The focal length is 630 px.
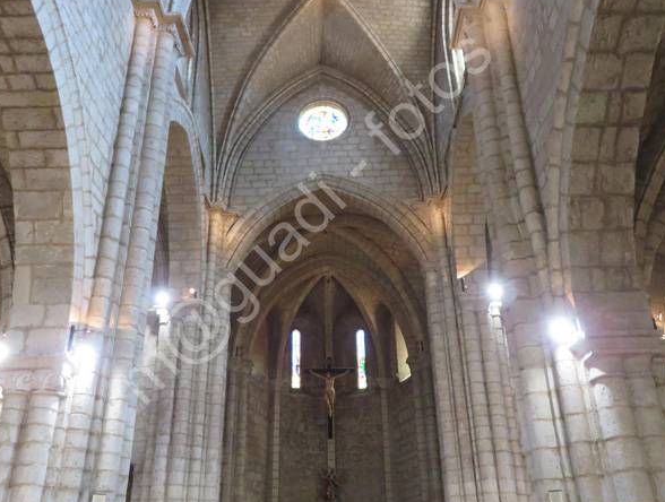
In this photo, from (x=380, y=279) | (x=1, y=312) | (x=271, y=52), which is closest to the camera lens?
(x=1, y=312)

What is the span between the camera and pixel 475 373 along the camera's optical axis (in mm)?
12646

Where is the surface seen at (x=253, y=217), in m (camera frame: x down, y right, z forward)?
(-0.82, -1.92, 15.19)

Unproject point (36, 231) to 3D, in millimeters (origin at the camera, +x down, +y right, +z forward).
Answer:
(-209, -3122, 6482)

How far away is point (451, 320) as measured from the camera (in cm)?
1348

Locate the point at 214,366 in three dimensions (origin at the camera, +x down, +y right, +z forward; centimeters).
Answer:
(246, -251, 1326)

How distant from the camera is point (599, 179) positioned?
6331 mm

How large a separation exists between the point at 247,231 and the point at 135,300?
7899 mm

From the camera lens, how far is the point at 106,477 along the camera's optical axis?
6.33m

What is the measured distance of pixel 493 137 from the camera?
7880 millimetres

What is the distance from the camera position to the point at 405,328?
19275 millimetres

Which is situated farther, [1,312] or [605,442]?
[1,312]

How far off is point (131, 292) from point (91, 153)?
1.66 m

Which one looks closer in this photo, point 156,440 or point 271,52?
point 156,440

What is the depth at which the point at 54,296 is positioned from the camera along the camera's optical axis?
6.42 metres

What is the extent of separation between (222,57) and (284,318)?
9695 millimetres

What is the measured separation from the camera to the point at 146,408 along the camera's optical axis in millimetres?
13068

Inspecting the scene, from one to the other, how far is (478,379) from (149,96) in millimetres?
8231

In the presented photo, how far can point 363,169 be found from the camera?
15.8 m

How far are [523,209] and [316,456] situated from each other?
1580cm

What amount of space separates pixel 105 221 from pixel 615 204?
18.2 feet

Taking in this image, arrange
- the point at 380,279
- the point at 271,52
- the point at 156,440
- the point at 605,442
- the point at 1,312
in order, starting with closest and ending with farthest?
the point at 605,442 → the point at 1,312 → the point at 156,440 → the point at 271,52 → the point at 380,279

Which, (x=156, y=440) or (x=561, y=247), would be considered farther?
(x=156, y=440)
